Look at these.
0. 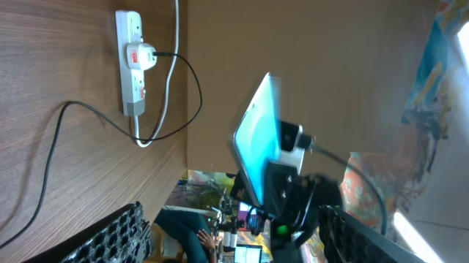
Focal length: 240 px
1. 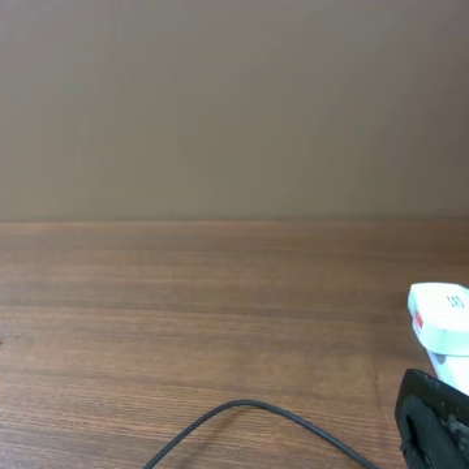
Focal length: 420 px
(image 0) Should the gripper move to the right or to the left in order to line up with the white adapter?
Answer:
left
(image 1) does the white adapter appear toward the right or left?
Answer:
right
